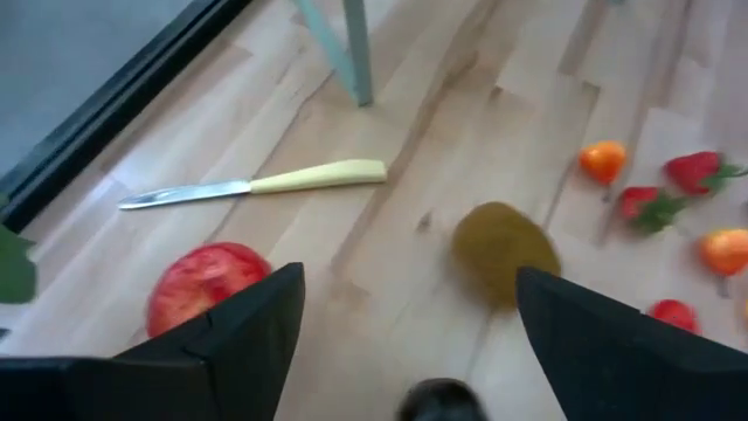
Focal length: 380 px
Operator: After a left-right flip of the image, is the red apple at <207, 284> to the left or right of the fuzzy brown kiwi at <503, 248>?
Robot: Right.
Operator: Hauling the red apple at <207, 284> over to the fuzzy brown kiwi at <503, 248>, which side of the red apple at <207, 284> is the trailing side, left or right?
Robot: Left.
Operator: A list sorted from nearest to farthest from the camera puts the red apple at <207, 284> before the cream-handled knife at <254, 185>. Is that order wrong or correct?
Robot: Correct.
